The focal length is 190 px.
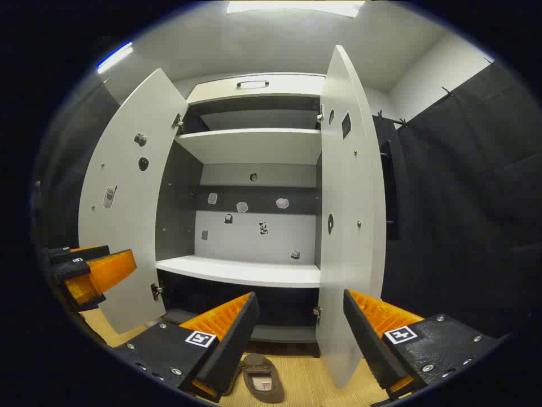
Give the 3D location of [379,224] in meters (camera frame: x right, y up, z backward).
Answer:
(0.105, -0.023, -0.152)

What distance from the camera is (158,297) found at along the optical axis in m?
0.418

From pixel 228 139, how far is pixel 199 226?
431 mm

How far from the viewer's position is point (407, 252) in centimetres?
68.0

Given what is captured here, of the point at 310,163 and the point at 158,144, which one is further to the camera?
the point at 310,163

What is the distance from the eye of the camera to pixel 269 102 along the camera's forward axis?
541 millimetres

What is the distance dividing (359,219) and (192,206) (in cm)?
68.2

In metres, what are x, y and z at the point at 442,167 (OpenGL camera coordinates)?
(0.847, 0.220, -0.576)

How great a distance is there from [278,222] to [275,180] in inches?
7.95

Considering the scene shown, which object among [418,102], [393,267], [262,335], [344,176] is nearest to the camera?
[344,176]

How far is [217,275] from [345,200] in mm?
390

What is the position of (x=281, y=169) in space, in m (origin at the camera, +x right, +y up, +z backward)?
(0.043, 0.167, -0.762)

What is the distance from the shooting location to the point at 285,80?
474mm

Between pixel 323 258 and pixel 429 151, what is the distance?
0.934 metres

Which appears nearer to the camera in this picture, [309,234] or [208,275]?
[208,275]

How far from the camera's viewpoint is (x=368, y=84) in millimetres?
1563

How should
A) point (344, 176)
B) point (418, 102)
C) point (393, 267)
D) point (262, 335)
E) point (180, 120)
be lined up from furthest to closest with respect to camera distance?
point (418, 102), point (393, 267), point (180, 120), point (262, 335), point (344, 176)

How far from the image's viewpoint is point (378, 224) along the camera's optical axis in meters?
0.152

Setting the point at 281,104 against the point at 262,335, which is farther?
the point at 281,104

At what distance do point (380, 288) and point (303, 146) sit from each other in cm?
54.2

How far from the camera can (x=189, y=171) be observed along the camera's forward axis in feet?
2.184

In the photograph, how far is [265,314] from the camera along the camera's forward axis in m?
0.520

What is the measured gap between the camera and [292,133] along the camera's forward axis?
1.616 feet
